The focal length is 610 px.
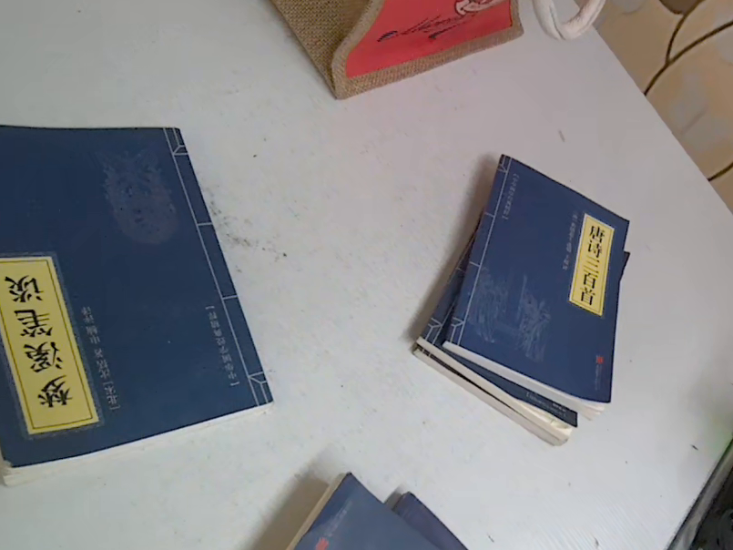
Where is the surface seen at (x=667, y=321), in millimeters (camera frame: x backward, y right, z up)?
(-526, 285, -40)

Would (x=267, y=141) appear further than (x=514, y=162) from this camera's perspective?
No

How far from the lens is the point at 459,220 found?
1.639 feet

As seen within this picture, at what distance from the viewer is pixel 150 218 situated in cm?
40.9

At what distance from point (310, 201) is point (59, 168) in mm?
144

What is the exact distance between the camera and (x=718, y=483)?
1.517 ft

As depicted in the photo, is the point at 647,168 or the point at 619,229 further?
the point at 647,168

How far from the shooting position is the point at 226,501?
35.7 centimetres

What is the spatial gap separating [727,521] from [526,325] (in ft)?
0.761

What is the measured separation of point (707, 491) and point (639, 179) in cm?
30.5

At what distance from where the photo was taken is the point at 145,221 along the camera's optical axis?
0.407 meters

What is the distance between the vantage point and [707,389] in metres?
0.507

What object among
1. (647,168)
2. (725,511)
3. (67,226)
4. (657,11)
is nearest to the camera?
(67,226)

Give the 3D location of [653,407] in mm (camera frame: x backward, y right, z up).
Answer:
(-477, 247, -106)

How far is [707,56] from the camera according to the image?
2.184 feet

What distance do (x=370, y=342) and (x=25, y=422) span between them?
0.189 metres

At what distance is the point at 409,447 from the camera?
39.7cm

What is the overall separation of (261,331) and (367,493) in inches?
4.67

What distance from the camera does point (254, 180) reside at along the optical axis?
17.96 inches

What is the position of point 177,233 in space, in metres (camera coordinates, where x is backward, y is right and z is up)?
(-0.410, -0.108, 0.021)

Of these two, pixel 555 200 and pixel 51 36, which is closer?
pixel 51 36

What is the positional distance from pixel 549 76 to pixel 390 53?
0.676 feet

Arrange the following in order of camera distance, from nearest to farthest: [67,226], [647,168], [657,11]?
1. [67,226]
2. [647,168]
3. [657,11]
